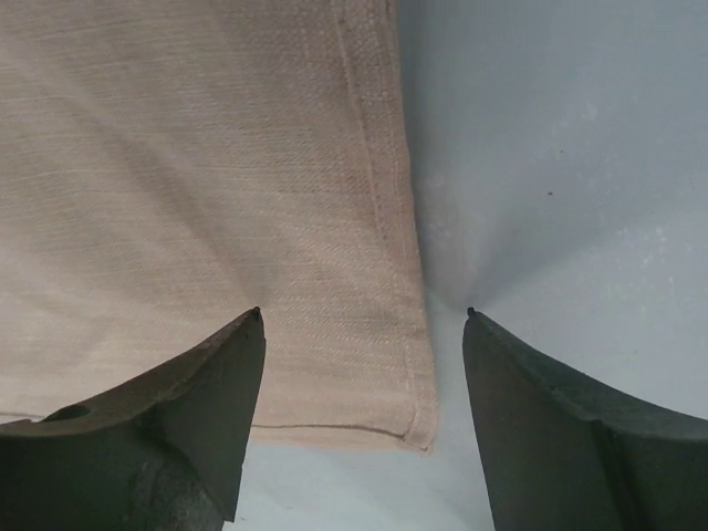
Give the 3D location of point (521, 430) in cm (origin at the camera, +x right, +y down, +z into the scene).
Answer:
(3.3, 3.2, 9.2)

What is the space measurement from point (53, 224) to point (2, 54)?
52mm

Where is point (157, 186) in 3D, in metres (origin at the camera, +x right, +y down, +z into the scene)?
(-0.052, -0.021, 0.129)

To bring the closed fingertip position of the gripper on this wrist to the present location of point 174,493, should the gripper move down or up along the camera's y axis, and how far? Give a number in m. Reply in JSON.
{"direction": "down", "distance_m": 0.021}

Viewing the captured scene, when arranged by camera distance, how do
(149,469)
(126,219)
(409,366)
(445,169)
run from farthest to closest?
(409,366) → (126,219) → (445,169) → (149,469)

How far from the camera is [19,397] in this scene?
0.243 m

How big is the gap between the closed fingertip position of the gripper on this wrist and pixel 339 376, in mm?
48

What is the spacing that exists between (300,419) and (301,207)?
13.2 centimetres

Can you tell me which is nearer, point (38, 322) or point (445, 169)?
point (445, 169)

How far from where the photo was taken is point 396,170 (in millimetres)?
115

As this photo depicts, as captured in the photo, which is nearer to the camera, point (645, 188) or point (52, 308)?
point (645, 188)

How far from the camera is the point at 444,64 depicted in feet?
0.321

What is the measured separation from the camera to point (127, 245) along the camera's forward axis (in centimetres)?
14.7

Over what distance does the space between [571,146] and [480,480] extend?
206mm

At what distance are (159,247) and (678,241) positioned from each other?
14.7 centimetres

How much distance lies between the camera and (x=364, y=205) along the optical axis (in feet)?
0.405

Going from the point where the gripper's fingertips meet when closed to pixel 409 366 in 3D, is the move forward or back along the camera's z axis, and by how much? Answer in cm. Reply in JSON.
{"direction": "forward", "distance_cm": 2.8}

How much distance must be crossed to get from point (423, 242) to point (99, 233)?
96 mm

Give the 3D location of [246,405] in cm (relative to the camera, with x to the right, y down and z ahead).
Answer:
(-2.8, 3.7, 12.5)

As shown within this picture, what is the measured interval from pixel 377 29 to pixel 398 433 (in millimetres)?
177

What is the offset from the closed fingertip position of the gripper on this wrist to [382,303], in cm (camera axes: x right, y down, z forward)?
(0.6, -0.5, 0.4)

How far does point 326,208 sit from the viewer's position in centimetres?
12.6

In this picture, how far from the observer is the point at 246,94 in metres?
0.107

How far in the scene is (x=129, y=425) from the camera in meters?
0.066

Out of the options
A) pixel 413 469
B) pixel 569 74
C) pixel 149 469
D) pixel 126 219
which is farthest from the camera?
pixel 413 469

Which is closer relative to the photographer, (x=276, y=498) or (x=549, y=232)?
(x=549, y=232)

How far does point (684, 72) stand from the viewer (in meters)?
0.093
